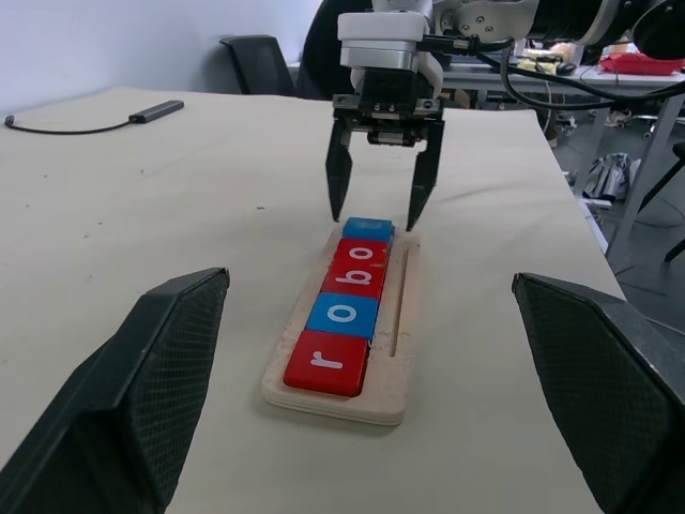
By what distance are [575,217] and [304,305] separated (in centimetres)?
27.0

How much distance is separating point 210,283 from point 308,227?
0.261m

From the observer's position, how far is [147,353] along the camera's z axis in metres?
0.062

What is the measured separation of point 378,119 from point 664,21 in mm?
212

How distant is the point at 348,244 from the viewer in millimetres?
296

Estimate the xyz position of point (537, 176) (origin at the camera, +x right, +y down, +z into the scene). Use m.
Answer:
(0.216, -0.092, 0.464)

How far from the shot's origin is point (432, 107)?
27.5 cm

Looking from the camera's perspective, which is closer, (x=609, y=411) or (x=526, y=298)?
(x=609, y=411)

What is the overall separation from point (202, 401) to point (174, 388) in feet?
0.047

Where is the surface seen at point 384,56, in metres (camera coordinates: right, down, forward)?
(0.026, -0.123, 0.255)

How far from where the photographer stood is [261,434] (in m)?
0.184

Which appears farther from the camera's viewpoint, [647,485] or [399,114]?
[399,114]

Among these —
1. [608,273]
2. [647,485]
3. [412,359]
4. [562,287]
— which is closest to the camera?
[647,485]

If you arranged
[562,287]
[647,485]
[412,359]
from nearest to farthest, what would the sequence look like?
[647,485], [562,287], [412,359]

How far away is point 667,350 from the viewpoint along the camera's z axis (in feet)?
0.212

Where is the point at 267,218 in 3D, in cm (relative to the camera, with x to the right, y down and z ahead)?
(-6.5, -3.5, 36.5)

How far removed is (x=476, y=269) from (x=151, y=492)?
26.5 cm

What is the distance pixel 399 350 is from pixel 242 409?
0.082 metres

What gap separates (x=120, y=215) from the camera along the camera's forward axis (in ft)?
1.219

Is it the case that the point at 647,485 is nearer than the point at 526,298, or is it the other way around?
the point at 647,485

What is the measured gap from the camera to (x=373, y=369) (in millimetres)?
204

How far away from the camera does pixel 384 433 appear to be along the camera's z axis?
7.24 inches

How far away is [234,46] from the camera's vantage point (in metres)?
1.033
